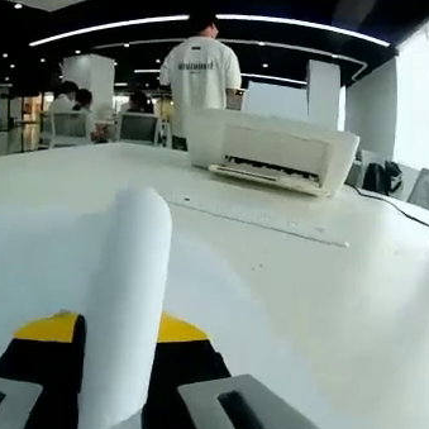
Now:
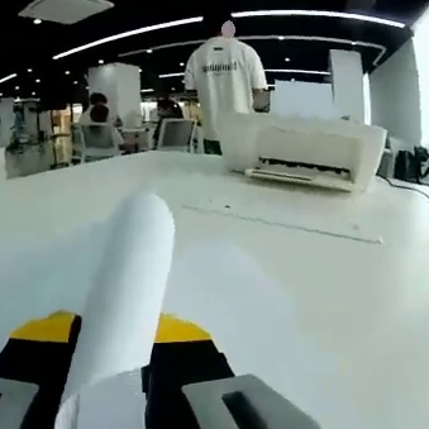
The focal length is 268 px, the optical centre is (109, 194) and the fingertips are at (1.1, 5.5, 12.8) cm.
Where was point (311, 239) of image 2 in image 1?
[280, 240]
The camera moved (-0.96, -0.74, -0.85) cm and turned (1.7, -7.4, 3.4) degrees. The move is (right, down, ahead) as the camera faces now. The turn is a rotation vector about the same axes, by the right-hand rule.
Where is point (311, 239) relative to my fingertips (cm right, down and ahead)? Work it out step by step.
Same point in image 1: (280, 240)
Lens distortion: too large to triangulate
Estimated depth ~ 23.7 cm
Right of the camera ~ 23.0 cm
Down from the camera ~ 5.1 cm
From the fingertips = (right, down, depth) - fingertips = (23.0, 5.1, 23.7) - (1.1, 5.5, 12.8) = (21.9, -0.4, 10.9) cm
If I closed now, would that point be between the fingertips? no
